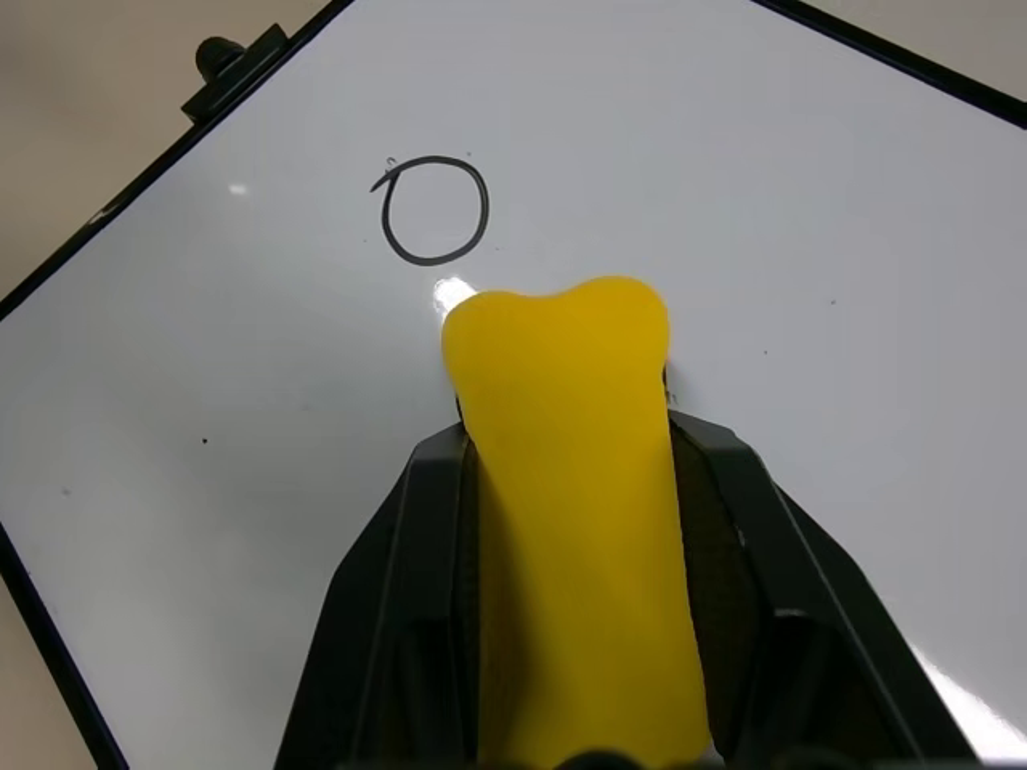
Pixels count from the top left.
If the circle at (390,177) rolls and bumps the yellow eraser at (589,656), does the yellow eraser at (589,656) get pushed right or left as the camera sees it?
right
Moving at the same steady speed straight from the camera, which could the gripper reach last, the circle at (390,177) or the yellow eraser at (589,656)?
the circle
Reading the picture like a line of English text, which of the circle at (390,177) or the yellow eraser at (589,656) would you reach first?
the circle
